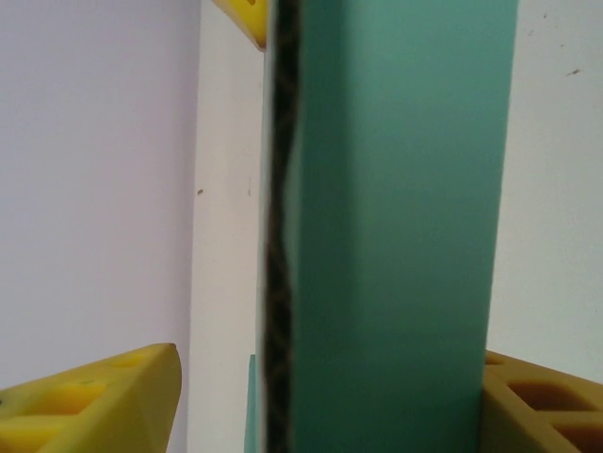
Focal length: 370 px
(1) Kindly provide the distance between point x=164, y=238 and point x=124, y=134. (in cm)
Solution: Best guess: 14 cm.
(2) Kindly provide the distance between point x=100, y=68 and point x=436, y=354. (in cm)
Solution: Best guess: 51 cm.
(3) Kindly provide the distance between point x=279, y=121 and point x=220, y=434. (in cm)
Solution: Best guess: 41 cm.
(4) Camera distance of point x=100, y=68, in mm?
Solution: Somewhere near 443 mm.
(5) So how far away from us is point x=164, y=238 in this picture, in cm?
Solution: Point x=164, y=238 sits about 47 cm away.
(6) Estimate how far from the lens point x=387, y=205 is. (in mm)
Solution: It's about 61 mm away.
